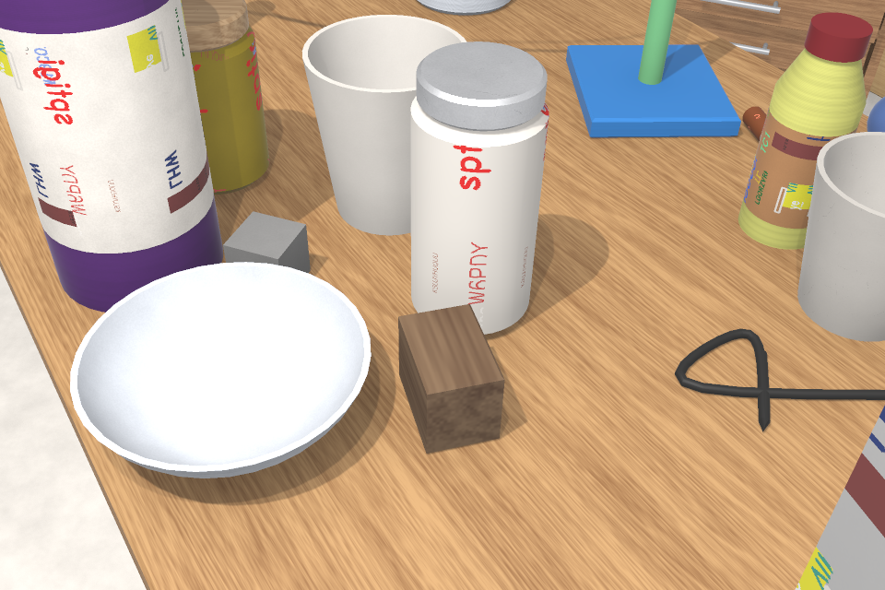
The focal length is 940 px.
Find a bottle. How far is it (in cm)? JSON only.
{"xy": [804, 126], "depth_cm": 49.1}
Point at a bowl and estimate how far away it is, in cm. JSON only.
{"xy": [220, 369], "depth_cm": 45.4}
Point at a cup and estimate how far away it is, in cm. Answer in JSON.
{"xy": [369, 115], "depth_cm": 47.9}
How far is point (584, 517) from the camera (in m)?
0.398
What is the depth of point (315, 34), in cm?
51.4
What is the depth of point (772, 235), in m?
0.537
